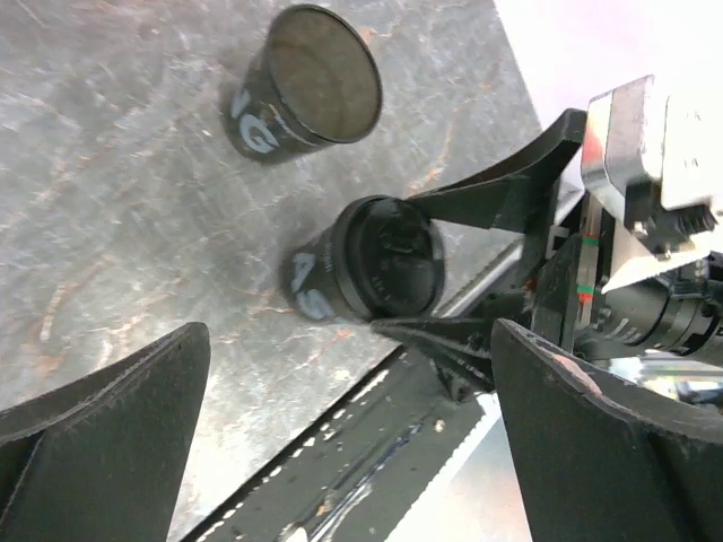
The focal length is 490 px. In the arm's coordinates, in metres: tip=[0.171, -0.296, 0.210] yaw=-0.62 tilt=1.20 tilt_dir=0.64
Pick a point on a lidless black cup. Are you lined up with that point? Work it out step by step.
Lidless black cup: pixel (324, 98)
Spot straight below the gripper: (151, 356)
Error right in the image ≈ 0.098 m
Error up in the image ≈ 0.190 m
Image right, in the arm's axes = (cos(yaw), sin(yaw)) = (cos(-0.62), sin(-0.62)) = (0.814, -0.581)
Image up, in the arm's axes = (-sin(yaw), cos(yaw)) = (0.581, 0.814)
Move = error right × image right + error up × image up = 0.098 × (0.814, -0.581) + 0.190 × (0.581, 0.814) = (0.190, 0.098) m
New position = tip + move = (0.171, -0.296) + (0.190, 0.098) = (0.361, -0.198) m
Length of the move = √(0.190² + 0.098²) = 0.214 m
Lined up (within 0.02 m)? 0.214 ≥ 0.02, so no
